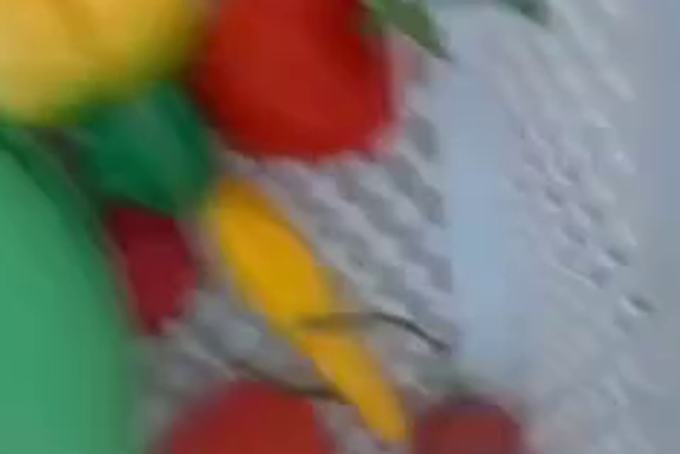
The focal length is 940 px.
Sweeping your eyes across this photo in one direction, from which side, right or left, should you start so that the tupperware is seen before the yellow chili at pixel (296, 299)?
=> right
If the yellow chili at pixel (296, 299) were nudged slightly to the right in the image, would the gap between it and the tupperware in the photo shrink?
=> yes
